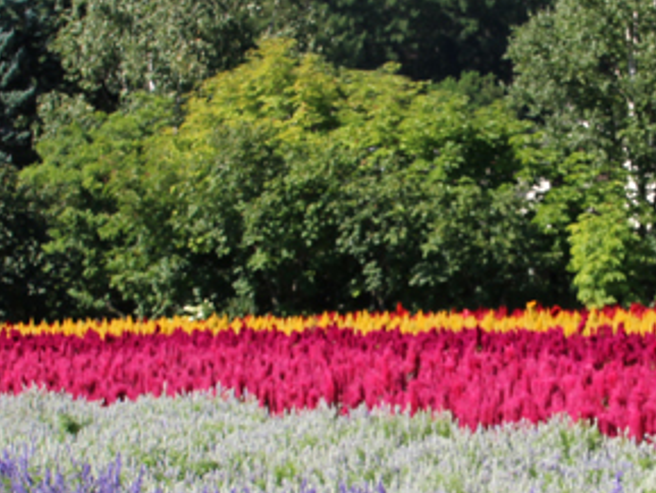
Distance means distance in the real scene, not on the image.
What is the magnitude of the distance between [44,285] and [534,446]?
2775 centimetres

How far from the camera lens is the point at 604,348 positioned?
11.3m

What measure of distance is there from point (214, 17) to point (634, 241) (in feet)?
63.7

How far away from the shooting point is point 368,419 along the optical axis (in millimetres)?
8552

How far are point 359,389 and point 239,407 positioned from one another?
0.94 m

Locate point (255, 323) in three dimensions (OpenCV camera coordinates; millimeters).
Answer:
(-956, 1047, 20910)

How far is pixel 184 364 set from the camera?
1265cm

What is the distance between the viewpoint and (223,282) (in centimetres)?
2946

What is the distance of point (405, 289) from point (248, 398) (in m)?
16.6

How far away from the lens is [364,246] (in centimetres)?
2685

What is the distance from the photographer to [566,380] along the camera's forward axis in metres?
8.79

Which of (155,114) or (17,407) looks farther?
(155,114)

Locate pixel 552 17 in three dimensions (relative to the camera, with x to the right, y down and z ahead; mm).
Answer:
(4908, -4997, 33437)

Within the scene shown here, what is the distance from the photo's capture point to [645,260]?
2725cm

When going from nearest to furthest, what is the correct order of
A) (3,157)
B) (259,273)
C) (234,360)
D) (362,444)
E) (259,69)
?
(362,444)
(234,360)
(259,273)
(259,69)
(3,157)

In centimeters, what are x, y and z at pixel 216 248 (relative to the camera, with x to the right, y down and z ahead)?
(-197, 6, 2824)

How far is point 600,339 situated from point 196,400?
140 inches

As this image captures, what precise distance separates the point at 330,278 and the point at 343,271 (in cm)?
30

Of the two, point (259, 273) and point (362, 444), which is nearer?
point (362, 444)

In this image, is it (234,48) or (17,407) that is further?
(234,48)

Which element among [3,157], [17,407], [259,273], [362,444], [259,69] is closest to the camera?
[362,444]

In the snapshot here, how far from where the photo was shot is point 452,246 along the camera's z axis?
26.3 metres

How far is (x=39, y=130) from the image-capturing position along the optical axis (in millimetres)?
43930
